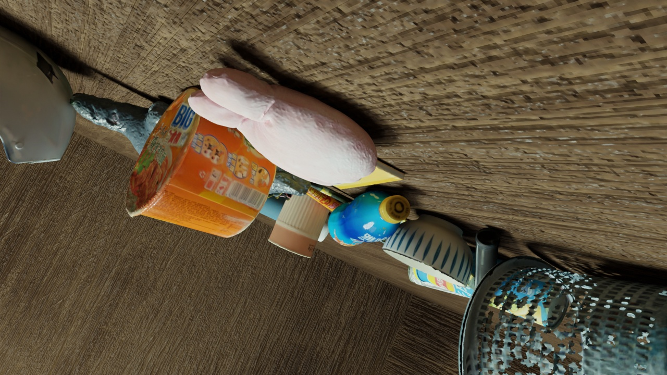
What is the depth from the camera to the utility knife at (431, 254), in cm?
68.9
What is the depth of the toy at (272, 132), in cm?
40.0
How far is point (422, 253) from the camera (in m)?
0.59
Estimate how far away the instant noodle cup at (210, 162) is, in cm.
53.4
